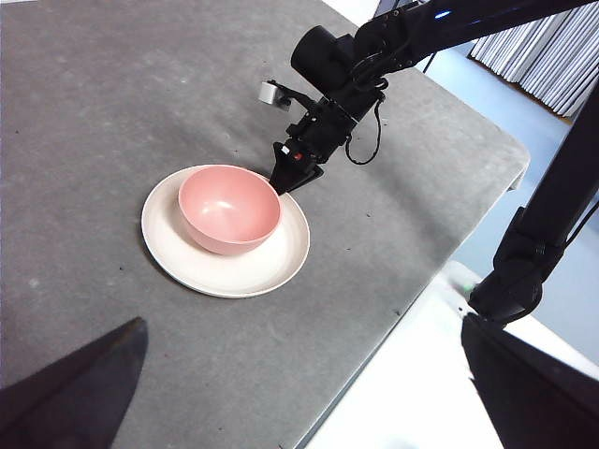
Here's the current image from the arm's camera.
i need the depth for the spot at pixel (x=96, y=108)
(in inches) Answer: 23.9
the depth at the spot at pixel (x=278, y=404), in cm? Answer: 42.3
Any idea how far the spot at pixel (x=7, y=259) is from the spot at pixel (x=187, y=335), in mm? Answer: 197
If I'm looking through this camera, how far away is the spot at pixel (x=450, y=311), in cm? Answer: 57.1
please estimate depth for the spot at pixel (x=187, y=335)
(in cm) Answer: 43.8
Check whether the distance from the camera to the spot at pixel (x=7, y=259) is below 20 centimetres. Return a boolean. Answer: false
